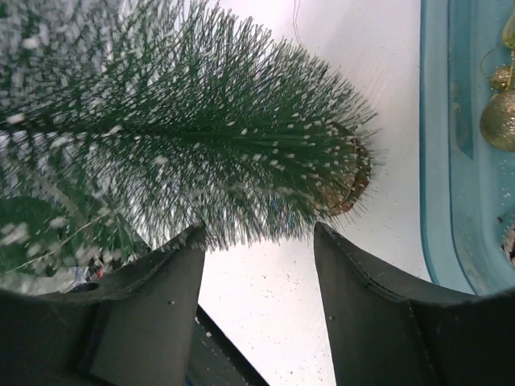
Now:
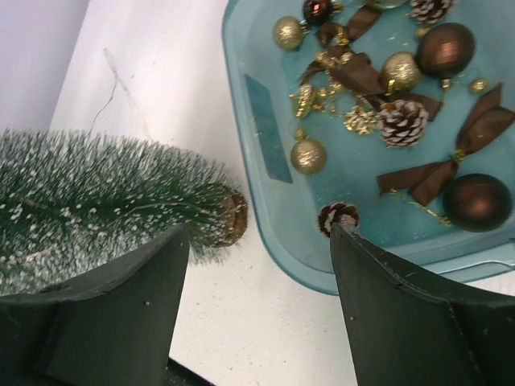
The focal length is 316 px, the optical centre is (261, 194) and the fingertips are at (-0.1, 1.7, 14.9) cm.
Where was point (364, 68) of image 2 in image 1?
out of view
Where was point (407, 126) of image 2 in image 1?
out of view
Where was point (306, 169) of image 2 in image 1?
[507, 142]
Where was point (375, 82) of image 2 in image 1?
out of view
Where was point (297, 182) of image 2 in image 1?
[478, 160]
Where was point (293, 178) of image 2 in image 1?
[474, 151]
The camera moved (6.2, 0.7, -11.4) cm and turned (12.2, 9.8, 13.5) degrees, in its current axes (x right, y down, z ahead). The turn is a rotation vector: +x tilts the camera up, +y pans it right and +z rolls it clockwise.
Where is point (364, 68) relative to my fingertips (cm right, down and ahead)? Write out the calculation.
Same point in image 1: out of view, so can't triangulate
Depth ≈ 30.7 cm
Right of the camera ≈ 10.2 cm
Down from the camera ≈ -12.4 cm
From the fingertips = (right, down, depth) - fingertips = (10.2, -12.4, 30.7) - (-0.1, 1.7, 14.9) = (10.3, -14.1, 15.8) cm
If I closed now, would that point be between the fingertips? no
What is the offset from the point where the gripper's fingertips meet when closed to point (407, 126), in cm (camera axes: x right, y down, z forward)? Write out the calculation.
Same point in image 1: out of view, so can't triangulate
Depth ≈ 27.6 cm
Right of the camera ≈ 12.9 cm
Down from the camera ≈ -6.0 cm
From the fingertips = (right, down, depth) - fingertips = (12.9, -6.0, 27.6) - (-0.1, 1.7, 14.9) = (13.0, -7.7, 12.7) cm
If I closed now, would that point be between the fingertips? no
